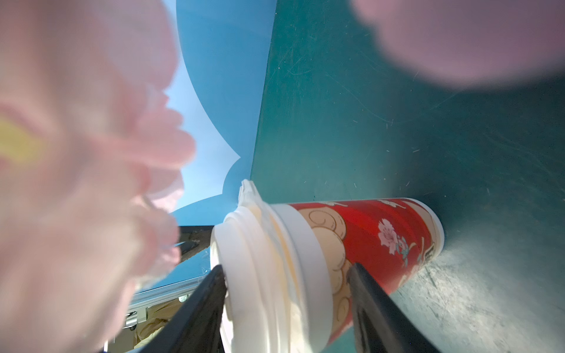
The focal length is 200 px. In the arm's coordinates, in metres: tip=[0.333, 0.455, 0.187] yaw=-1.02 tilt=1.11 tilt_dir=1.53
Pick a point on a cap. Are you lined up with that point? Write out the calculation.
Cap: at (244, 260)
Where the gripper would land, going straight down: (282, 283)
Offset right in the picture ≈ -0.001 m
Offset up in the picture ≈ 0.014 m
Picture right, in the arm's axes = (cos(yaw), sin(yaw)) = (cos(-1.02), sin(-1.02)) = (0.523, -0.852)
Picture up, in the arm's axes = (-sin(yaw), cos(yaw)) = (0.852, 0.523)
Move = offset right × picture right + offset up × picture up = -0.001 × (0.523, -0.852) + 0.014 × (0.852, 0.523) = (0.011, 0.008) m
Goal = tip + move = (0.333, 0.455) + (0.011, 0.008) = (0.344, 0.463) m
Length of the move = √(0.011² + 0.008²) = 0.014 m
Lined up (within 0.02 m)? 0.014 < 0.02, so yes
